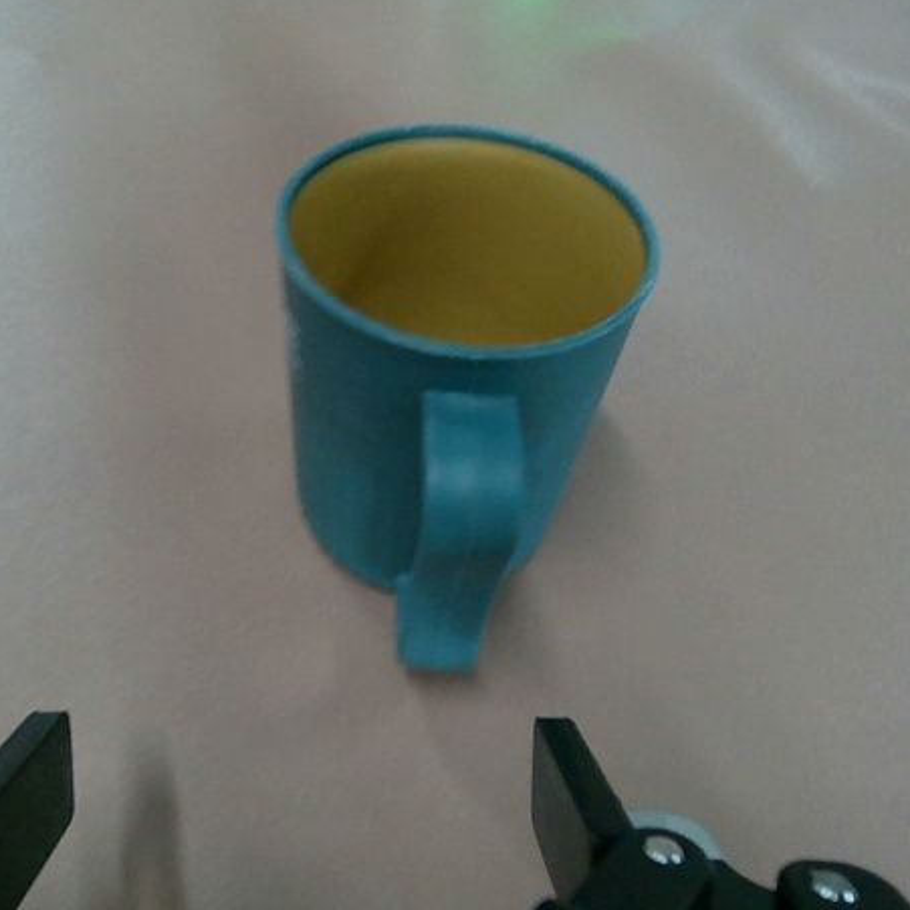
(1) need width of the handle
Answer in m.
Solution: around 0.02 m
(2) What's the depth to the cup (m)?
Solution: around 0.21 m
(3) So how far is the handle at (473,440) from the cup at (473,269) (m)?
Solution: around 0.08 m
